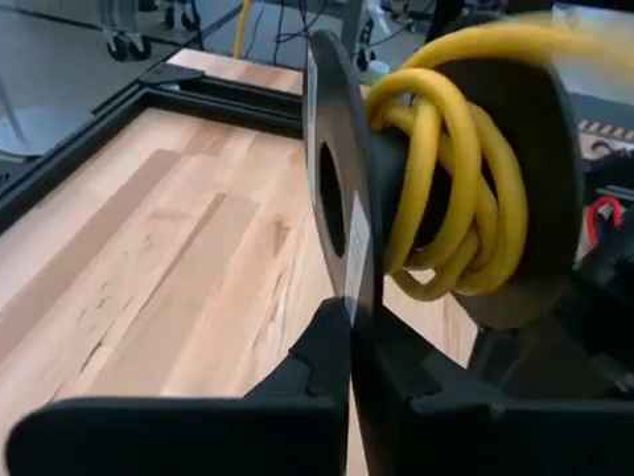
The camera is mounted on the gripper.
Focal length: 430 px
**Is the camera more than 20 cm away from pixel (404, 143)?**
no

